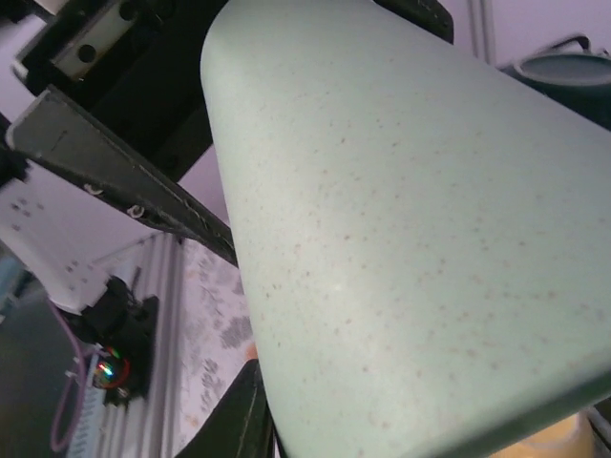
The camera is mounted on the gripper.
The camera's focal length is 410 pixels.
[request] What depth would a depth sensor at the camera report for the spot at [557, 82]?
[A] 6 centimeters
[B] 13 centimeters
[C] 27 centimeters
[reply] C
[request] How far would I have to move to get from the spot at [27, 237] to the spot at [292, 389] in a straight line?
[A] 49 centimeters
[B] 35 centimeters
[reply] A
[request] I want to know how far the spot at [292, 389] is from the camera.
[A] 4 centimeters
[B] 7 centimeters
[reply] B
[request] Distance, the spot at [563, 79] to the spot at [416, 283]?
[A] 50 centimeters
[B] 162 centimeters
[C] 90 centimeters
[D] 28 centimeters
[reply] D
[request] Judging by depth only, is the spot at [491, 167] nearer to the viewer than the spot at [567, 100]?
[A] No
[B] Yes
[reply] B
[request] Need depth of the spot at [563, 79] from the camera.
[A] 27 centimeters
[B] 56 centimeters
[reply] A
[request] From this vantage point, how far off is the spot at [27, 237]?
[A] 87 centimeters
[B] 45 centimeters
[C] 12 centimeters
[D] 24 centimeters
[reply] B
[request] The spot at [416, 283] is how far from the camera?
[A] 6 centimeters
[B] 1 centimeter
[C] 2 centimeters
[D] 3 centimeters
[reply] A
